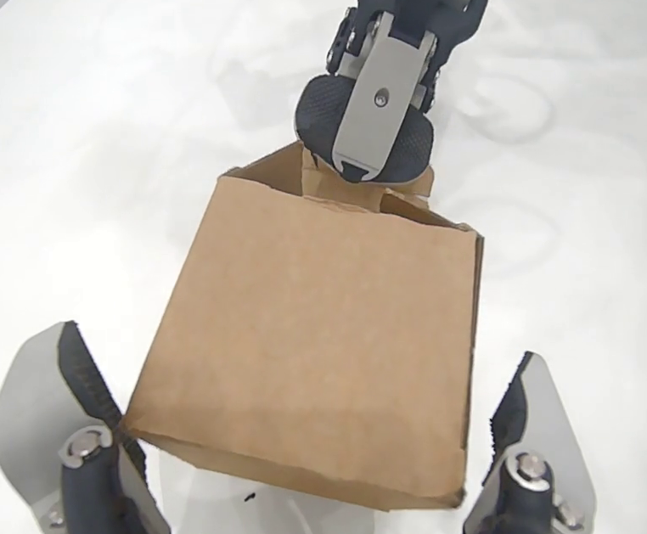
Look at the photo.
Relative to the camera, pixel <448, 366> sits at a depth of 0.10 metres.
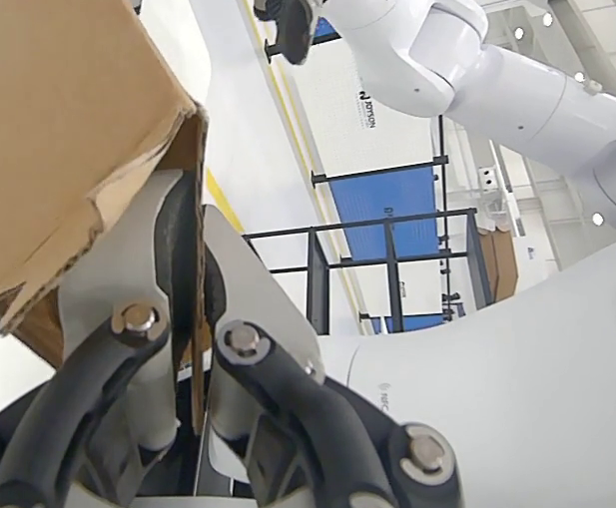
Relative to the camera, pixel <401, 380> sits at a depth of 0.52 metres.
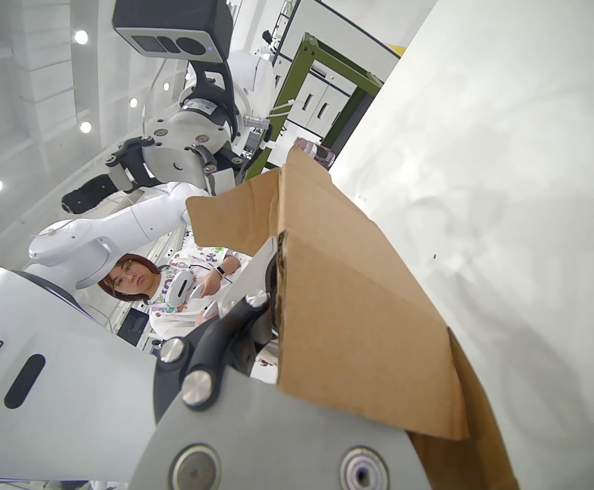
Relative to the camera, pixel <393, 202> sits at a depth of 0.31 metres.
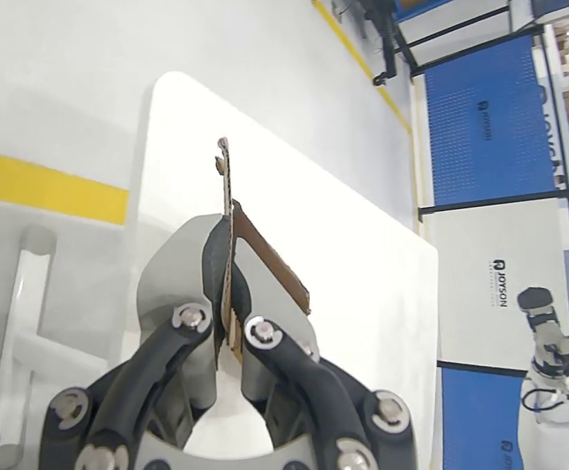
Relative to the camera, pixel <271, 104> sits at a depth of 1.50 metres.
